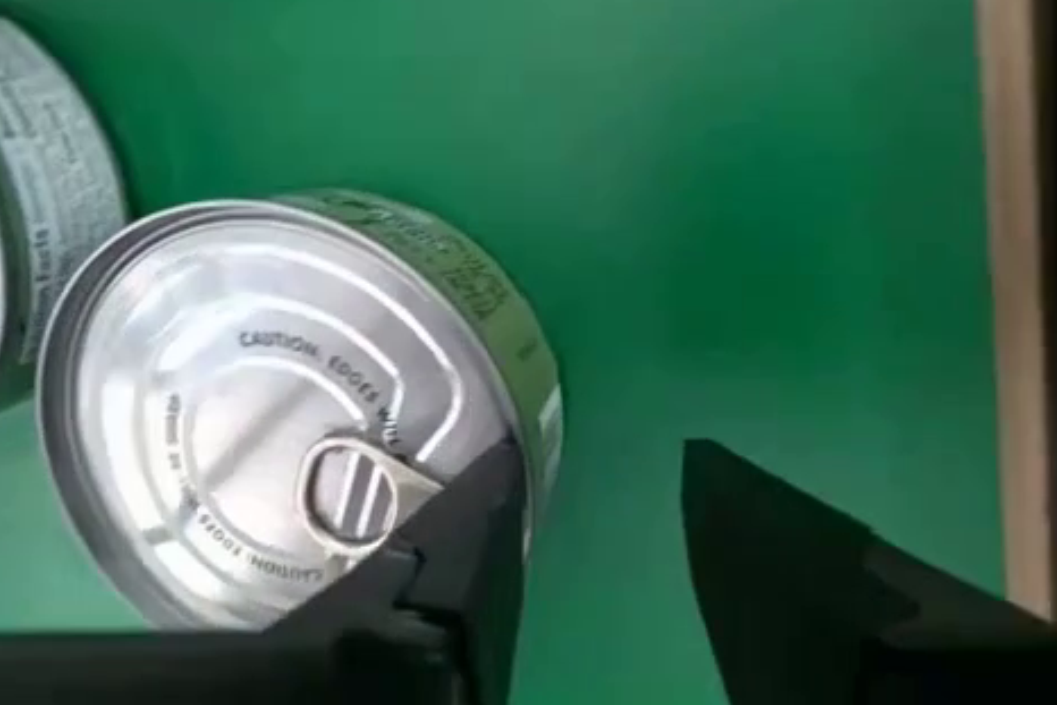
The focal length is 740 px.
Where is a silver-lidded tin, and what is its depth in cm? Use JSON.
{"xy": [293, 354], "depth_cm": 10.8}
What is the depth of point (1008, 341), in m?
0.117
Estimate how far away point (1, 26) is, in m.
0.134
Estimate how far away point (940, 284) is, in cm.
11.8
